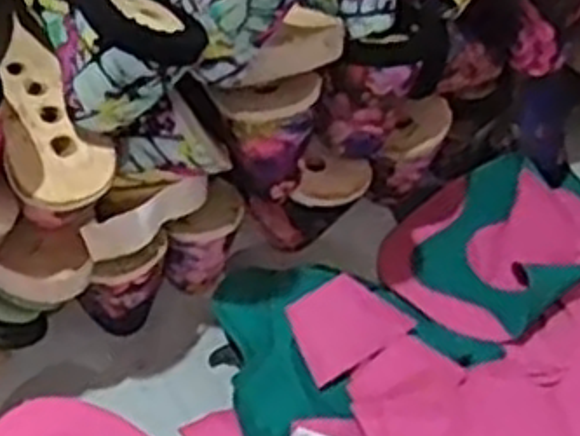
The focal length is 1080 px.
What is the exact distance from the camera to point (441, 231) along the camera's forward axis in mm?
784

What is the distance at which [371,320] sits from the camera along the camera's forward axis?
0.709 meters

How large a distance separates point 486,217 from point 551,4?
0.503ft

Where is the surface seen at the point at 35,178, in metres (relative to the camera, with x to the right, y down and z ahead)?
(-0.136, -0.021, 0.567)

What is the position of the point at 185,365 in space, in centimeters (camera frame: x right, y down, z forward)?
(-6.8, 9.5, 69.8)

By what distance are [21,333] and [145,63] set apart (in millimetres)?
227

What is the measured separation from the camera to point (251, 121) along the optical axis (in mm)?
619

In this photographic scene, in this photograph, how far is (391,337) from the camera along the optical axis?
2.302 ft

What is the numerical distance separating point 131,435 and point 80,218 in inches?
5.25

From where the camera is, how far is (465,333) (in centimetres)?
73.1

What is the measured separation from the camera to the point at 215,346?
0.711 meters

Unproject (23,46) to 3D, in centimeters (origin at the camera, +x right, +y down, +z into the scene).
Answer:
(-16.7, -10.8, 65.8)

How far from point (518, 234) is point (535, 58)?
4.73 inches

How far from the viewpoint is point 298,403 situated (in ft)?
2.164

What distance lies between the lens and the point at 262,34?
22.40 inches

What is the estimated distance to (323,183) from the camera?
2.312ft

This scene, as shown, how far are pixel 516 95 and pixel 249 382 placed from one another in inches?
11.39
